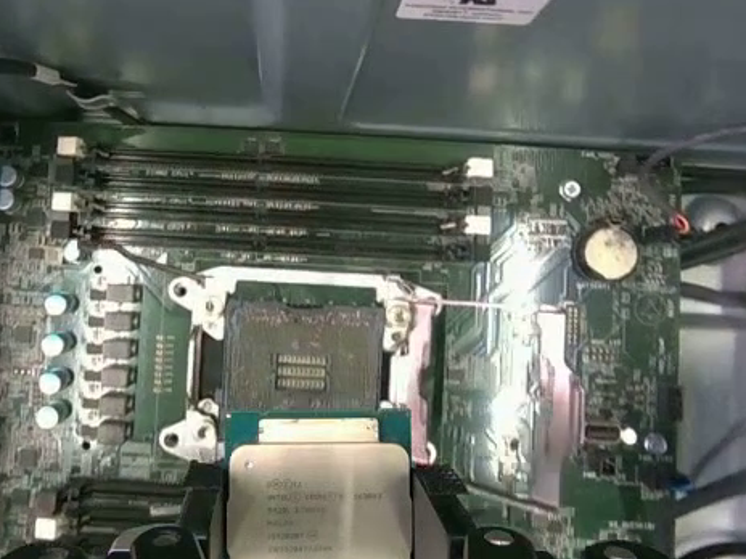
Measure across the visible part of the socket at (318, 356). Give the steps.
Physical size ≈ 5.9 cm
Edge pixels: (226, 354), (383, 359)
Size in the image = √((383 - 226)² + (359 - 354)²) = 157 px
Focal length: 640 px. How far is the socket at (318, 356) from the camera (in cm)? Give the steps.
Distance = focal length × physical size / size in the image = 640 × 5.9 / 157 = 24.1 cm
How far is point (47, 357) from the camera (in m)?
0.241
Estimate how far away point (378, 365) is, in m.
0.236
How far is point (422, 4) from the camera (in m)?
0.137
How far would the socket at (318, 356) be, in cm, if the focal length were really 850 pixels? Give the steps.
Distance = focal length × physical size / size in the image = 850 × 5.9 / 157 = 31.9 cm
